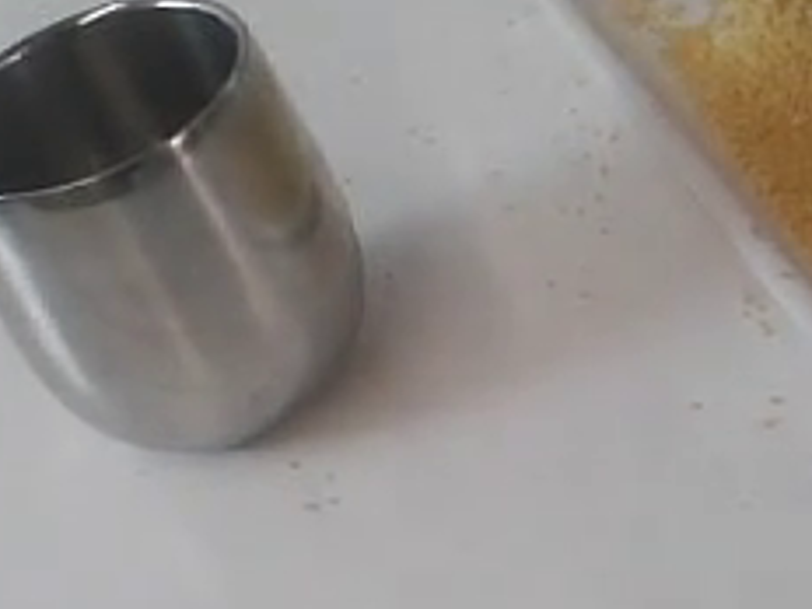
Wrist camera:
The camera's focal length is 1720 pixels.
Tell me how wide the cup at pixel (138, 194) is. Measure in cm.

7.1 cm

